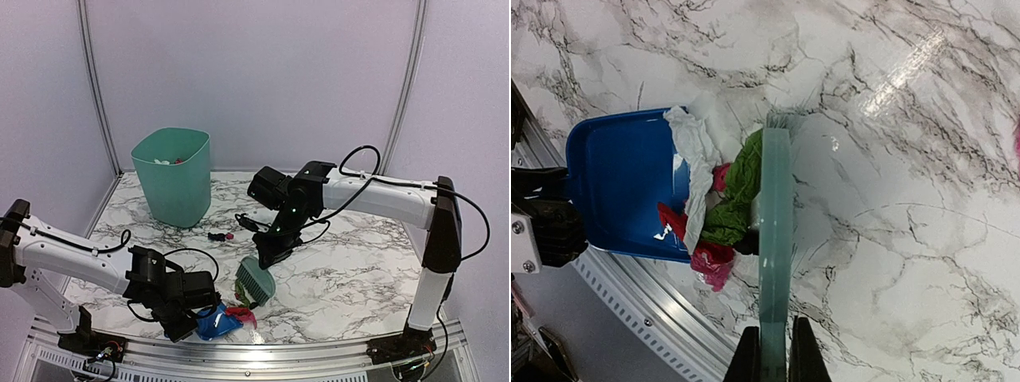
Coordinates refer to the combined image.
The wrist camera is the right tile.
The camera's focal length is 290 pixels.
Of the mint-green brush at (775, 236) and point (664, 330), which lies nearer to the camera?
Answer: Looks like the mint-green brush at (775, 236).
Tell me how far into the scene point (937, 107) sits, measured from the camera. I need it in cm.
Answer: Its depth is about 15.7 centimeters.
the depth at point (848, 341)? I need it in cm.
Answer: Estimated at 22.0 centimeters.
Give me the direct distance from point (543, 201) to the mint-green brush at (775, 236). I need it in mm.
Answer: Just about 143 millimeters.
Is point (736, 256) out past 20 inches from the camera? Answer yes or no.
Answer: No.
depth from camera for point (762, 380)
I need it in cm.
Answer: It's about 6.7 centimeters away.
